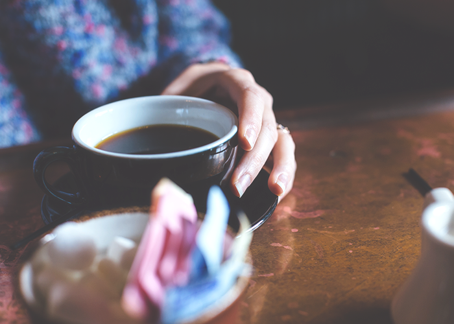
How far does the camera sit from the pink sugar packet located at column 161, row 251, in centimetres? 21 centimetres
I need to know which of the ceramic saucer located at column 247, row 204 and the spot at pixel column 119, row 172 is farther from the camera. the ceramic saucer located at column 247, row 204
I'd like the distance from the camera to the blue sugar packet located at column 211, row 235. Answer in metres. 0.21 metres
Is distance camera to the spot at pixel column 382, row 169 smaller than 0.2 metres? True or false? false
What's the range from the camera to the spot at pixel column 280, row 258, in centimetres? 33 centimetres
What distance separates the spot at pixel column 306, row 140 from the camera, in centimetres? 50 centimetres
